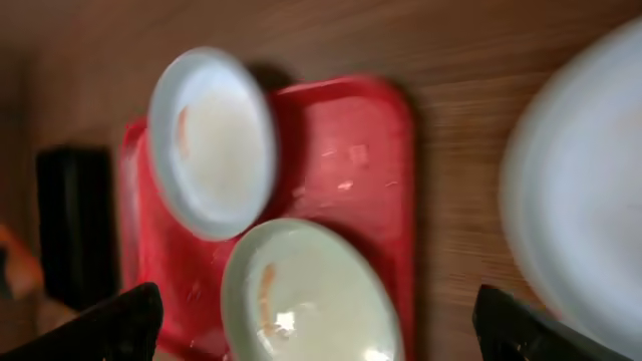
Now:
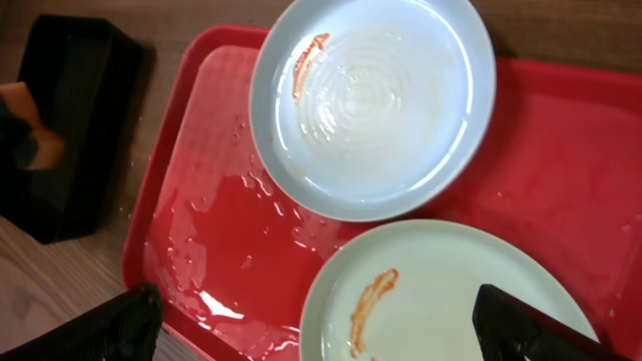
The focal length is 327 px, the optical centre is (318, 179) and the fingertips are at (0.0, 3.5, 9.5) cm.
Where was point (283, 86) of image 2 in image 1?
[175, 155]
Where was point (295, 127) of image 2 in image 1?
[193, 180]
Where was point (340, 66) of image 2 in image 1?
[201, 129]
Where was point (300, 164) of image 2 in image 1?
[203, 207]
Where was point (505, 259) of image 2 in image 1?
[322, 233]
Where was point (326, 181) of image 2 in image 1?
[219, 213]
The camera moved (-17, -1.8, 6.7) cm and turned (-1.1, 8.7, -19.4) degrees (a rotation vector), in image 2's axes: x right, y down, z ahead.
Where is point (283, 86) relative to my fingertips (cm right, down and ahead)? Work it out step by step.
Same point in image 1: (175, 155)
Lens distortion: small
With the camera's turn undone = (175, 155) rotated by (1.1, -8.7, 19.4) degrees = (131, 88)
Shift in x = 131 - 283 = -152 px
Pixels from centre = 131 - 318 = -187 px
Depth = (focal length * move right - pixels from centre * move ahead) / shift = (327 * (-17) - (-187) * 6.7) / (-152) = (-5559 - (-1252.9)) / (-152) = -4306.1 / (-152) = 28.3 cm
Right of the camera = (x - centre x) * depth / focal length = (283 - 318) * 28.3 / 327 = -3.0 cm
Down from the camera = (y - centre y) * depth / focal length = (86 - 179) * 28.3 / 327 = -8.0 cm
From the fingertips = (right, down, depth) - fingertips = (-3.0, -8.0, 28.3) - (0.0, 3.5, 9.5) = (-3.0, -11.5, 18.8) cm
Is that point where the fingertips would close? no
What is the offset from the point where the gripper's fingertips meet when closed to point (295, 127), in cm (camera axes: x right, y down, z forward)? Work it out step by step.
Same point in image 1: (193, 180)
Lens distortion: small
With the camera's turn undone = (193, 180) rotated by (1.1, -8.7, 19.4) degrees = (141, 120)
Shift in x = 141 - 295 = -154 px
Pixels from centre = 141 - 318 = -177 px
Depth = (focal length * move right - pixels from centre * move ahead) / shift = (327 * (-17) - (-177) * 6.7) / (-154) = (-5559 - (-1185.9)) / (-154) = -4373.1 / (-154) = 28.4 cm
Right of the camera = (x - centre x) * depth / focal length = (295 - 318) * 28.4 / 327 = -2.0 cm
Down from the camera = (y - centre y) * depth / focal length = (127 - 179) * 28.4 / 327 = -4.5 cm
From the fingertips = (right, down, depth) - fingertips = (-2.0, -4.5, 28.4) - (0.0, 3.5, 9.5) = (-2.0, -8.0, 18.9) cm
Is that point where the fingertips would close? no
